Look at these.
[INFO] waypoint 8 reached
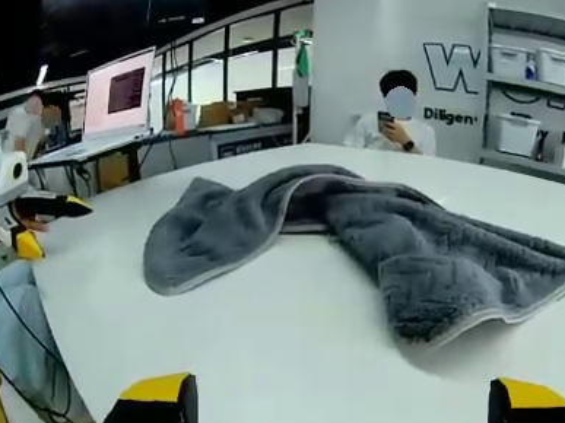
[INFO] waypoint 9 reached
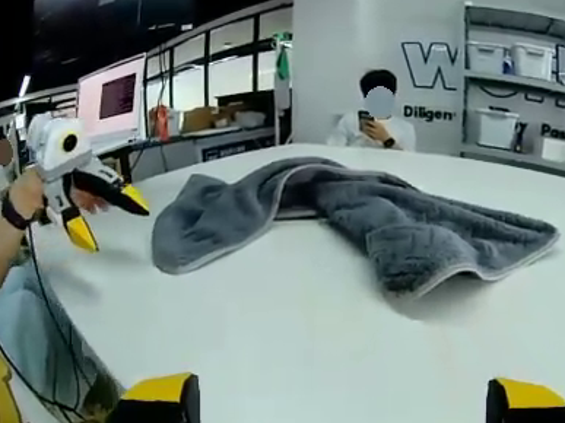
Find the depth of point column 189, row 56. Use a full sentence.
Point column 189, row 56 lies at roughly 455.8 cm from the camera.
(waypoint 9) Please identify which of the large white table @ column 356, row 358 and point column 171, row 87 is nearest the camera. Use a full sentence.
Between the large white table @ column 356, row 358 and point column 171, row 87, the lens is nearest to the large white table @ column 356, row 358.
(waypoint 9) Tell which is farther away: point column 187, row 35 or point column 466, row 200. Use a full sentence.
Of point column 187, row 35 and point column 466, row 200, the one sitting further away is point column 187, row 35.
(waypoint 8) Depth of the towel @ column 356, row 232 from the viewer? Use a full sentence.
The towel @ column 356, row 232 appears at a camera distance of 33.4 cm.
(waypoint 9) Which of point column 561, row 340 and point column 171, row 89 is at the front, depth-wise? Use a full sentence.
Of point column 561, row 340 and point column 171, row 89, nearest the camera position is point column 561, row 340.
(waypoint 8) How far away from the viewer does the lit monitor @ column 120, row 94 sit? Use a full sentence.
The lit monitor @ column 120, row 94 appears at a camera distance of 78.2 cm.
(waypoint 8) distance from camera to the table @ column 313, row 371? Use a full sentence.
The estimated depth of the table @ column 313, row 371 from the camera is 19.6 cm.
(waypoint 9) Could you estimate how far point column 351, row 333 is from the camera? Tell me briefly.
The depth of point column 351, row 333 is 22.1 cm.
